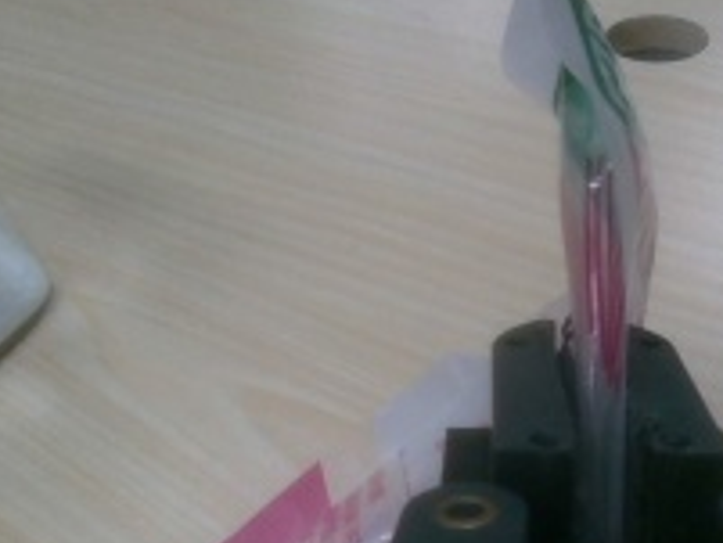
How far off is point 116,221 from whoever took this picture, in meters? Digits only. 0.328
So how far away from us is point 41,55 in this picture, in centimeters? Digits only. 45.8
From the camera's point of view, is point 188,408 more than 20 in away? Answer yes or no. No
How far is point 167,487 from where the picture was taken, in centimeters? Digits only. 22.4
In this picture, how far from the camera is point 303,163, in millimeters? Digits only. 336
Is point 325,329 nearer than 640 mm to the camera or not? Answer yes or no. Yes
